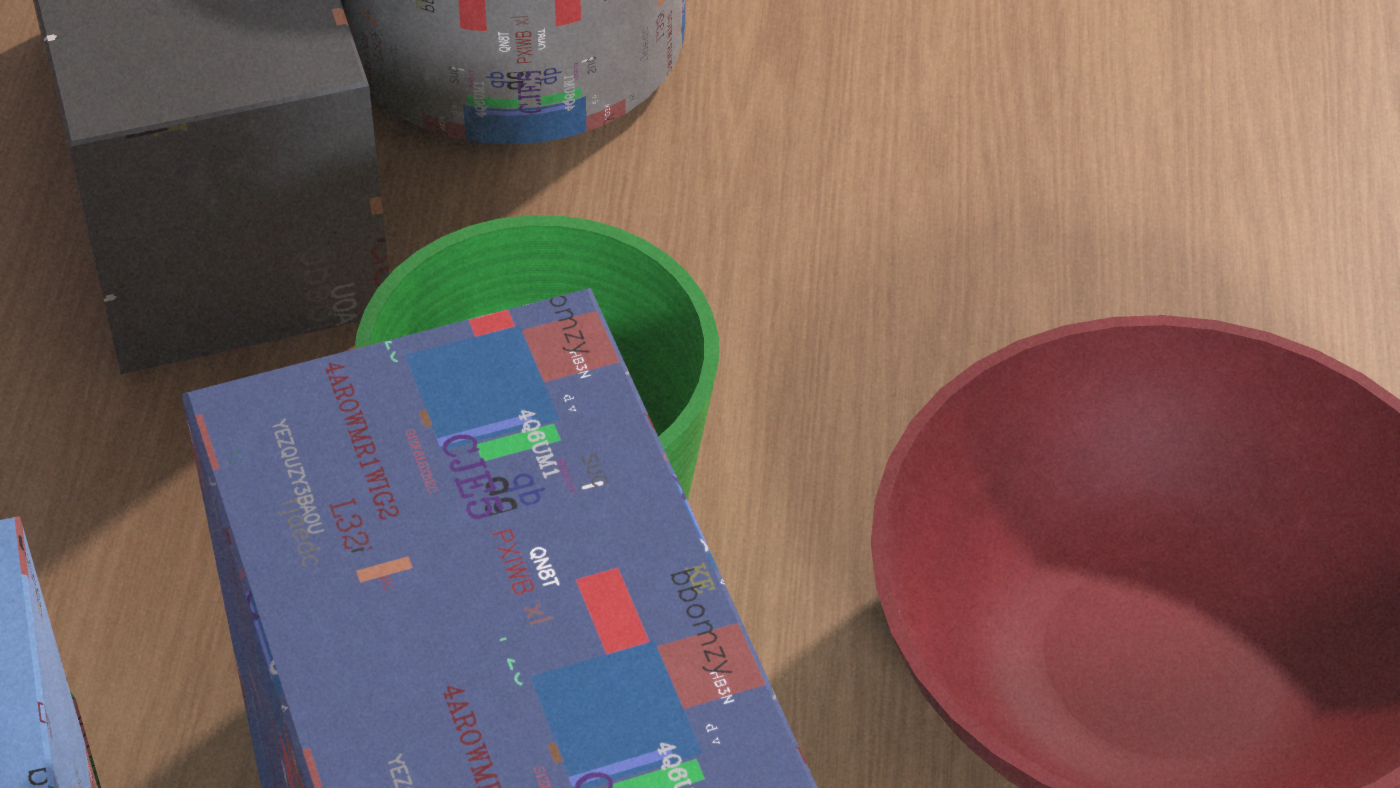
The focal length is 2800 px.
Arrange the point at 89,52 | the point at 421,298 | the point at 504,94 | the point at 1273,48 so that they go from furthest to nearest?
the point at 1273,48, the point at 504,94, the point at 89,52, the point at 421,298

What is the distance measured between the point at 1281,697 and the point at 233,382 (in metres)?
0.298

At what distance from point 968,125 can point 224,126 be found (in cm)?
20.4

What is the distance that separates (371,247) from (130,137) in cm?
7.1

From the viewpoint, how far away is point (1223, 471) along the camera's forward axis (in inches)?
24.84

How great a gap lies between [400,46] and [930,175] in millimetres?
137

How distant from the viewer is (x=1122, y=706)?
0.602m

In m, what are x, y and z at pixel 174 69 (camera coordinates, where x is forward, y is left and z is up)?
(0.618, 0.116, 0.072)

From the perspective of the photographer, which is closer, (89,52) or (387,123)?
(89,52)

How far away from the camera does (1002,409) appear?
620 mm

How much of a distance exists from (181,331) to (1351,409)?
269 millimetres

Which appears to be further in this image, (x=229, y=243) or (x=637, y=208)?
(x=637, y=208)

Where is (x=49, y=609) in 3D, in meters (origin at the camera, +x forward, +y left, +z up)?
(0.619, 0.144, -0.048)

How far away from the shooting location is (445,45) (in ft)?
2.239

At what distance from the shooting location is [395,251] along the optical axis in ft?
2.263

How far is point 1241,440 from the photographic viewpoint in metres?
0.629

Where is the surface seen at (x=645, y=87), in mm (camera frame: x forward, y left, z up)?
(713, 14, 78)

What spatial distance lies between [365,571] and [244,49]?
28.4 centimetres

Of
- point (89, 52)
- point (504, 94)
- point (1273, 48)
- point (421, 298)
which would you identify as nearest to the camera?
point (421, 298)

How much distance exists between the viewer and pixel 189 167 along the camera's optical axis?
0.619 metres

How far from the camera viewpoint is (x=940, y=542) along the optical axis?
61.0 centimetres

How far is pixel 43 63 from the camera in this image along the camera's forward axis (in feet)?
2.398
